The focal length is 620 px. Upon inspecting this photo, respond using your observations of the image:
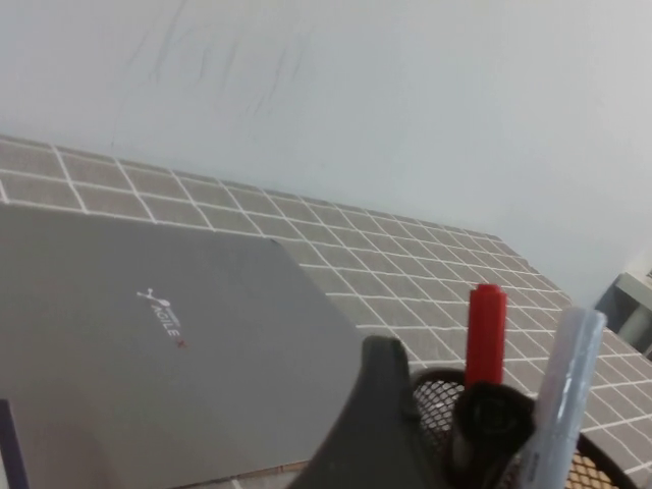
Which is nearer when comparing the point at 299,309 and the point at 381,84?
the point at 299,309

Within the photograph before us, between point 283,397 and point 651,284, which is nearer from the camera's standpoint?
point 283,397

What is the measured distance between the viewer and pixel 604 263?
1.000 metres

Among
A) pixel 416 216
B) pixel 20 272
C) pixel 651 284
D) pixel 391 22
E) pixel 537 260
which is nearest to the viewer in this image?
pixel 20 272

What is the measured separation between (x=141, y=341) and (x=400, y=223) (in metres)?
0.419

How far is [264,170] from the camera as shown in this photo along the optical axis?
0.565 m

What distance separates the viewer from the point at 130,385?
10.88 inches

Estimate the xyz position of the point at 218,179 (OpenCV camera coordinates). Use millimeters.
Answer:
(-89, -65, 545)

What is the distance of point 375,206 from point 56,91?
33.9 cm

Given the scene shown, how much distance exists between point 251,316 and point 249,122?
0.715ft

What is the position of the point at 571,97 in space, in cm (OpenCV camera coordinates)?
(29.2, -18.1, 72.2)

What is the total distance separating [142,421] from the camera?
0.261 meters

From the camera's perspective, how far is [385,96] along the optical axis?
58.5 cm

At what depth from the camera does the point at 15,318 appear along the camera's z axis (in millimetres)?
282

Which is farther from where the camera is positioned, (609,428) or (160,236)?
(609,428)

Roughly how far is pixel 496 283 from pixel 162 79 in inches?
15.18

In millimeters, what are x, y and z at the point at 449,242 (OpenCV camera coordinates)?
(146, -11, 694)

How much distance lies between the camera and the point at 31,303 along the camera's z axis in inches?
11.65

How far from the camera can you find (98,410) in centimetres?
25.6

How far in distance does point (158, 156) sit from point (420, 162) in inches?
11.21

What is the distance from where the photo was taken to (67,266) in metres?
0.336

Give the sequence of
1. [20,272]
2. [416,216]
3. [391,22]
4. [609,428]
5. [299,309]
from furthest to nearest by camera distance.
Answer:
[416,216] → [391,22] → [609,428] → [299,309] → [20,272]

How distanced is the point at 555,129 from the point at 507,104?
102 mm
